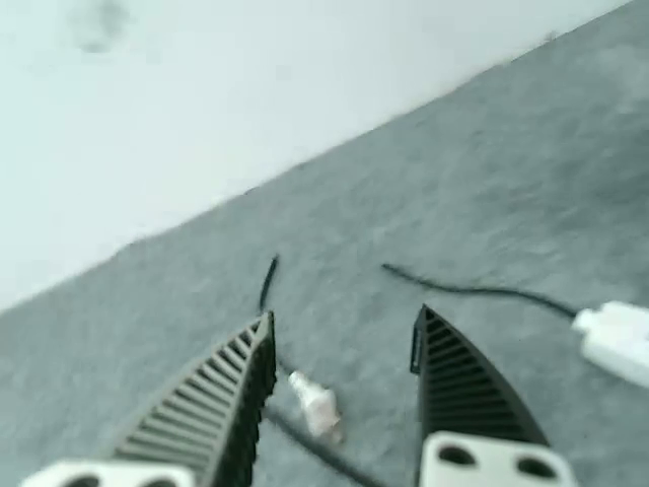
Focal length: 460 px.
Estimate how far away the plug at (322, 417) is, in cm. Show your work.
Real size ~ 4.0 cm
Edge pixels: (307, 378), (333, 442)
Apparent size = sqrt((333 - 307)**2 + (442 - 378)**2) = 69 px
Depth = focal length * real size / apparent size = 460 * 4.0 / 69 = 26.7 cm
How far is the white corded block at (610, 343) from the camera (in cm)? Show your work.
Real size ~ 3.4 cm
Edge pixels: (610, 302), (610, 371)
Apparent size = 371 - 302 = 69 px
Depth = focal length * real size / apparent size = 460 * 3.4 / 69 = 22.7 cm
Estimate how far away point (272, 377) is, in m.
0.12
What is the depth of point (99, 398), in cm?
33.2
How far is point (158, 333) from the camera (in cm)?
36.4
